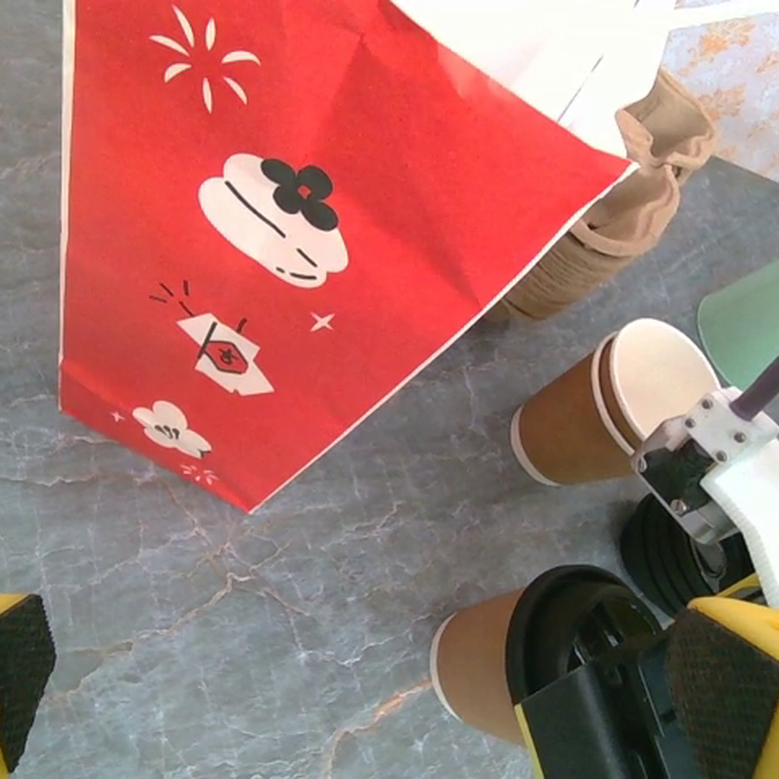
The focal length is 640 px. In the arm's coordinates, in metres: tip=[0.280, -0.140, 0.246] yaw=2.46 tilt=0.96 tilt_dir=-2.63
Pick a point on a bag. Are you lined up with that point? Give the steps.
Bag: pixel (307, 193)
Spot straight below the gripper: (125, 659)
Error right in the image ≈ -0.003 m
Error up in the image ≈ 0.093 m
Image right, in the arm's axes = (cos(yaw), sin(yaw)) = (cos(2.46), sin(2.46)) = (-0.777, 0.630)
Image up, in the arm's axes = (-sin(yaw), cos(yaw)) = (-0.630, -0.777)
Move = error right × image right + error up × image up = -0.003 × (-0.777, 0.630) + 0.093 × (-0.630, -0.777) = (-0.056, -0.074) m
Target = tip + move = (0.280, -0.140) + (-0.056, -0.074) = (0.224, -0.214) m
Distance to move = √((-0.056)² + (-0.074)²) = 0.093 m
Lined up (within 0.02 m)? 0.093 ≥ 0.02, so no
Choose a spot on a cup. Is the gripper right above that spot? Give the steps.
Cup: pixel (578, 430)
Spot straight below the gripper: (125, 659)
Error right in the image ≈ 0.225 m
Error up in the image ≈ 0.122 m
Image right, in the arm's axes = (cos(yaw), sin(yaw)) = (cos(2.46), sin(2.46)) = (-0.777, 0.630)
Image up, in the arm's axes = (-sin(yaw), cos(yaw)) = (-0.630, -0.777)
Move = error right × image right + error up × image up = 0.225 × (-0.777, 0.630) + 0.122 × (-0.630, -0.777) = (-0.252, 0.047) m
Target = tip + move = (0.280, -0.140) + (-0.252, 0.047) = (0.028, -0.093) m
Distance to move = √((-0.252)² + 0.047²) = 0.256 m
Lined up (within 0.02 m)? 0.256 ≥ 0.02, so no
